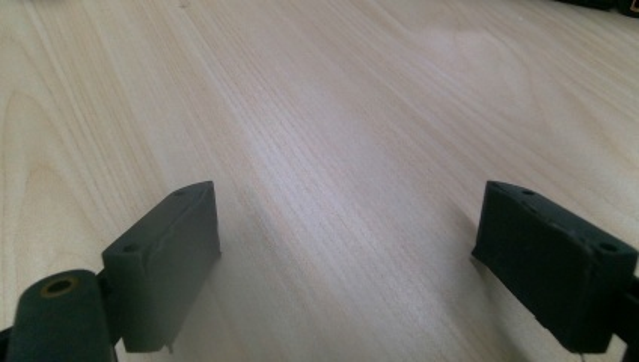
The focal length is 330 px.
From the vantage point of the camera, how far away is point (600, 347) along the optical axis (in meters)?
0.062

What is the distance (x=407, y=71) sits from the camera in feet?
0.458

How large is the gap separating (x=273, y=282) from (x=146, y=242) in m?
0.048

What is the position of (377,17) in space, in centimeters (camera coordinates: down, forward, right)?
(-7.8, 15.7, 2.8)

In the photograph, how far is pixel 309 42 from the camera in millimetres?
149

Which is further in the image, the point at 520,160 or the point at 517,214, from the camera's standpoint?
the point at 520,160

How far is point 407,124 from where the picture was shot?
0.415 ft

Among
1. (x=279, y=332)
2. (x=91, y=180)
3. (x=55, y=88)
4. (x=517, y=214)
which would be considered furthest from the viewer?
(x=55, y=88)

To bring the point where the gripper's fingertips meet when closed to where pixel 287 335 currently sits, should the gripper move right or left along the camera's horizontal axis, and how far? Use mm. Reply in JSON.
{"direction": "left", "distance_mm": 18}

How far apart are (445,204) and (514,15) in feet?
0.362

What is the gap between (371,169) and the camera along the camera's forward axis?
0.117m

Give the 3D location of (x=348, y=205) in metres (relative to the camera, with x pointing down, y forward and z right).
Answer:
(0.009, 0.111, 0.010)

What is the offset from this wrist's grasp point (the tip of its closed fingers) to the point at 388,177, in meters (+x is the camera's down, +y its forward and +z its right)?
(-0.008, 0.003, 0.015)

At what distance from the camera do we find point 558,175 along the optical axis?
114 millimetres

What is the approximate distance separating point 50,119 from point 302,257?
4.50 inches

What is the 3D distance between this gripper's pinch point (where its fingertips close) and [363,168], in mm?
14

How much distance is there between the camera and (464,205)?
0.110 meters

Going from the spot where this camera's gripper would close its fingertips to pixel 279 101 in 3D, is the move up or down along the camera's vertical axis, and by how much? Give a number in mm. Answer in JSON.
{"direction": "up", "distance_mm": 38}

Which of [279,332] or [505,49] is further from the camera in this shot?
[505,49]

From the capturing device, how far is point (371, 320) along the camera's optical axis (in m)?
0.094

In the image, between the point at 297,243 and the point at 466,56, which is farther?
the point at 466,56

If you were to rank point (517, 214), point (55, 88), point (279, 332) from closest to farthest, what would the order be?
point (517, 214) < point (279, 332) < point (55, 88)

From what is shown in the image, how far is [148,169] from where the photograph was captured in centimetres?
11.9

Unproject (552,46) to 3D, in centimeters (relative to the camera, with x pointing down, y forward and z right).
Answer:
(-6.0, 14.6, 10.4)

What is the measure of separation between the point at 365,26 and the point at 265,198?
0.097 m

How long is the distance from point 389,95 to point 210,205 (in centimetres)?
8.5
